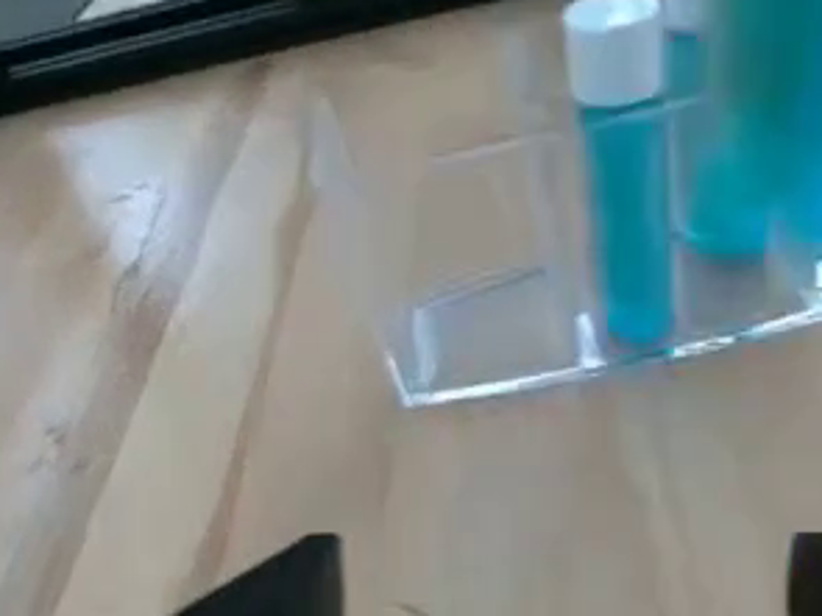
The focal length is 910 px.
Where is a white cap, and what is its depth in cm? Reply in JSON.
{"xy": [614, 29], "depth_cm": 20.2}
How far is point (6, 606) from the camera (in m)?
0.25
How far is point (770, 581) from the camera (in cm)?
20.4
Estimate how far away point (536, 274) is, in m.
0.30
